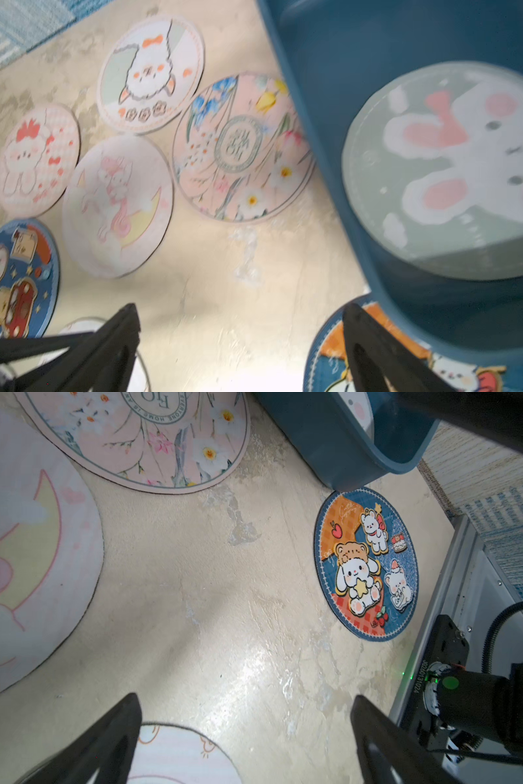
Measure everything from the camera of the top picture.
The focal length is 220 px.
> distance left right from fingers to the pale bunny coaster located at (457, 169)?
right 18.9 centimeters
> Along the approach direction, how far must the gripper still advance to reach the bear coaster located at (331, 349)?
5.8 centimeters
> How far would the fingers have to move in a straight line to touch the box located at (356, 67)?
25.4 centimeters
